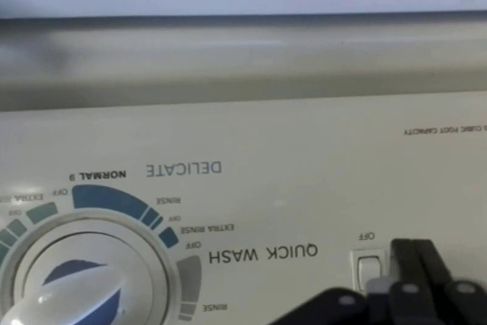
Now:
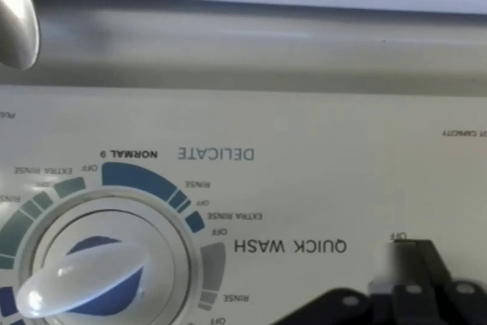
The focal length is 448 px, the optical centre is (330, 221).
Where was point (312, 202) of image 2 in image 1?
[281, 210]
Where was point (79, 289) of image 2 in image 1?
[60, 315]
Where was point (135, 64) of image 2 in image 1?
[96, 82]
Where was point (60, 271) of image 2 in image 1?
[40, 299]
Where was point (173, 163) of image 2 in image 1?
[142, 181]
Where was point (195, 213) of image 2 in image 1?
[168, 229]
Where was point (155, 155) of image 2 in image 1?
[124, 174]
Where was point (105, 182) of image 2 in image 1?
[76, 205]
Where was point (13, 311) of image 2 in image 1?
out of view
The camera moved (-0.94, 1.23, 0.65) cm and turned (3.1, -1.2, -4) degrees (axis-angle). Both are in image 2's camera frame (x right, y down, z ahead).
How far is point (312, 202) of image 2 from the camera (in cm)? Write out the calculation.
In image 1: (281, 210)
Lens distortion: small
Without the rotation = (281, 210) rotated by (-3.1, 1.2, 4) degrees = (291, 231)
Shift in y = 231 − 202 = 29 px
Pixels from centre = 231 − 221 = 10 px
Depth = (focal length × move down − pixels from centre × move ahead) / shift = (448 × 1.23 − 10 × 0.65) / 29 = (551.04 − 6.5) / 29 = 544.54 / 29 = 18.8 cm
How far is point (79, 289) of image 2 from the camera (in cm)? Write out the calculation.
In image 1: (60, 315)
Lens distortion: small
Without the rotation = (60, 315) rotated by (-3.1, 1.2, 4) degrees = (63, 320)
Shift in y = 320 − 289 = 31 px
Pixels from centre = 320 − 221 = 99 px
Depth = (focal length × move down − pixels from centre × move ahead) / shift = (448 × 1.23 − 99 × 0.65) / 31 = (551.04 − 64.35) / 31 = 486.69 / 31 = 15.7 cm
